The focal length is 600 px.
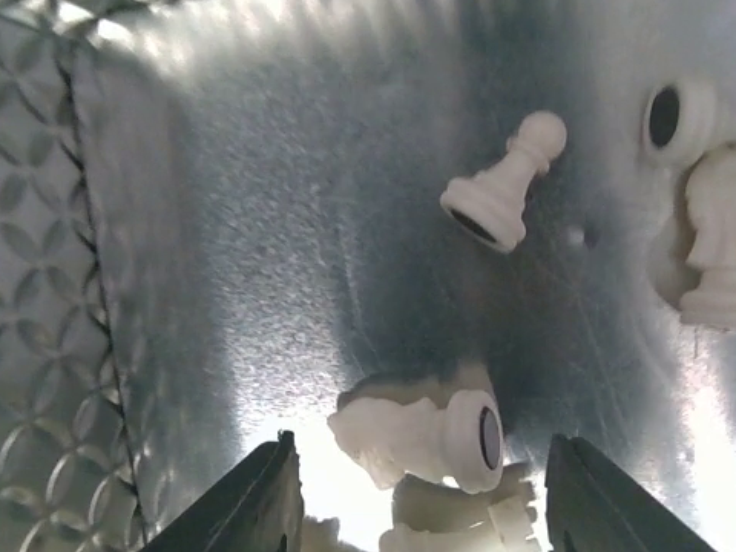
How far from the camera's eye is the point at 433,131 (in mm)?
112

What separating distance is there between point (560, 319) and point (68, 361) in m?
0.094

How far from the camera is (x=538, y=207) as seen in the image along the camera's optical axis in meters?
0.109

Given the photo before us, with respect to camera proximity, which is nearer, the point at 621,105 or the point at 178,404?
the point at 621,105

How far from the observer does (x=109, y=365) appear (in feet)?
0.425

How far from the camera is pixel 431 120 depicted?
0.366 ft

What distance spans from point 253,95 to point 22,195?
0.150 ft

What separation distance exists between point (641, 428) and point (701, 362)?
0.054ft

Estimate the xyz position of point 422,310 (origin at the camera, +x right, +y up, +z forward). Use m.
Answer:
(0.011, -0.007, 0.116)

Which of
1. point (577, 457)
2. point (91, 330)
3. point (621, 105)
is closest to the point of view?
point (577, 457)

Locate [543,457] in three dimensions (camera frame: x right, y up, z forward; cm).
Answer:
(3.4, -3.5, 11.5)

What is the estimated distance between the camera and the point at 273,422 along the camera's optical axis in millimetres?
126

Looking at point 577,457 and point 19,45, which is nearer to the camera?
point 577,457

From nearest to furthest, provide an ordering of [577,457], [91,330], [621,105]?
1. [577,457]
2. [621,105]
3. [91,330]

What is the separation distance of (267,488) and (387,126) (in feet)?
0.223

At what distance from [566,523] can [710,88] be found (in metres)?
0.069

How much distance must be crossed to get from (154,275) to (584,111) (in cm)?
9.1

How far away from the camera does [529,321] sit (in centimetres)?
11.2

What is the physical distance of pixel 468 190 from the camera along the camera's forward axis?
100 mm

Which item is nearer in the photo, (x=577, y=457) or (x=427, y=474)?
(x=577, y=457)

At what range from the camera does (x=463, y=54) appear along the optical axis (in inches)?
4.29

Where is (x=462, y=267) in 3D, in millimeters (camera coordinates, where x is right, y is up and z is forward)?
(18, 2, 114)

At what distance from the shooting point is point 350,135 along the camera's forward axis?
0.115 m
